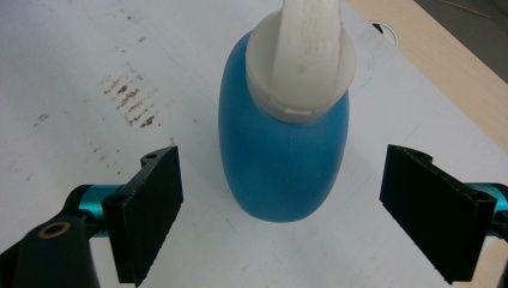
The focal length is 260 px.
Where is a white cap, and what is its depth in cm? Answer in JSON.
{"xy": [301, 49], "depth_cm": 6.6}
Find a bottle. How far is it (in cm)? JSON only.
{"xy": [290, 69], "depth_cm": 6.7}
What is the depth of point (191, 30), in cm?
28.9
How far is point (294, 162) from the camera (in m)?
0.091
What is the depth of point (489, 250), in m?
0.251
